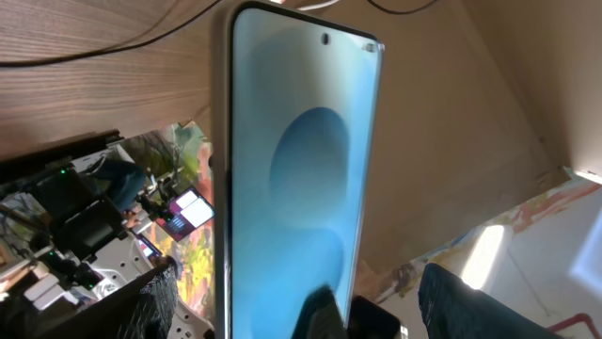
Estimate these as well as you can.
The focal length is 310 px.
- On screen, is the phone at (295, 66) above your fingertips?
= yes
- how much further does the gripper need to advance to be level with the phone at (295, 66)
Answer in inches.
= 0.8
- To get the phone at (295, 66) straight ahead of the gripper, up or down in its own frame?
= up
